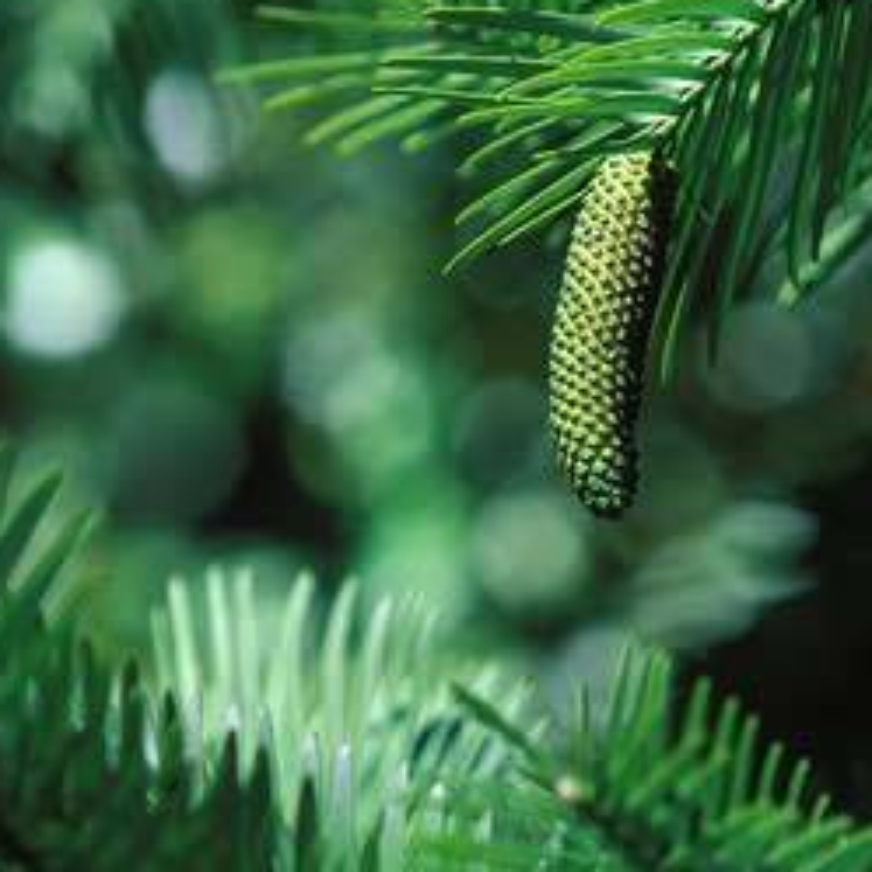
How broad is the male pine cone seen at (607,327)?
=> 2.0 cm.
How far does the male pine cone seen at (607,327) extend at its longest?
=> 7.3 cm.
